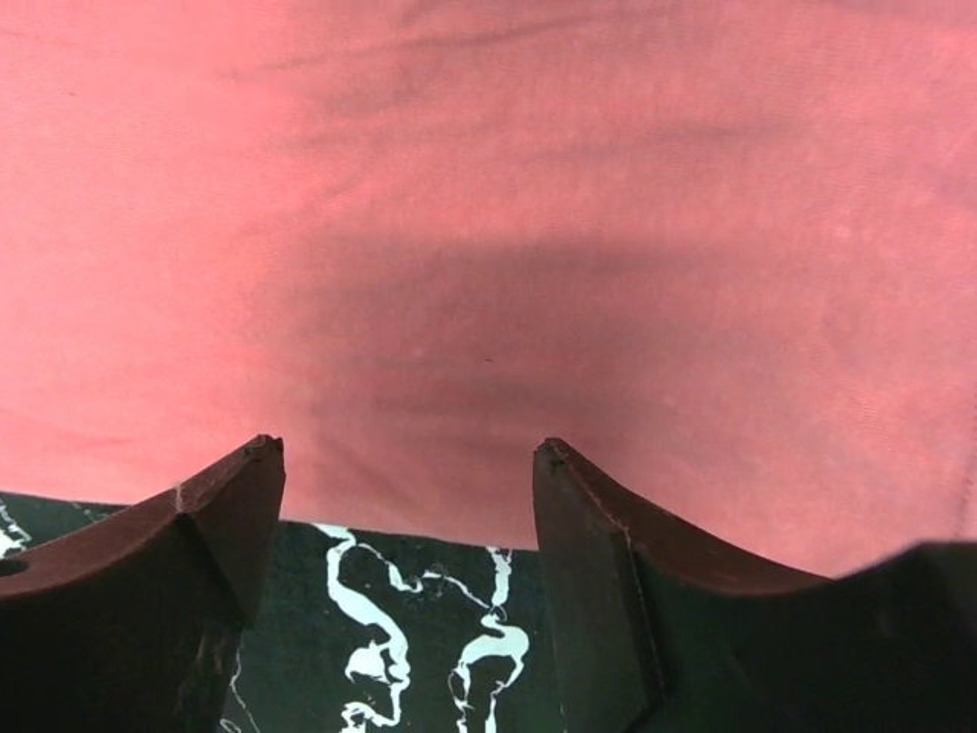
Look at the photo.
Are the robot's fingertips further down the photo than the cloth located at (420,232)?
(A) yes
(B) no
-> A
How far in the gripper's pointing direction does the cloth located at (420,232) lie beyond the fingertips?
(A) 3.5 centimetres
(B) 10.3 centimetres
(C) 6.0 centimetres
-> A
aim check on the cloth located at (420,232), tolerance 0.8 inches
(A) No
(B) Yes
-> A
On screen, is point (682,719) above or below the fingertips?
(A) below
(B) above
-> A
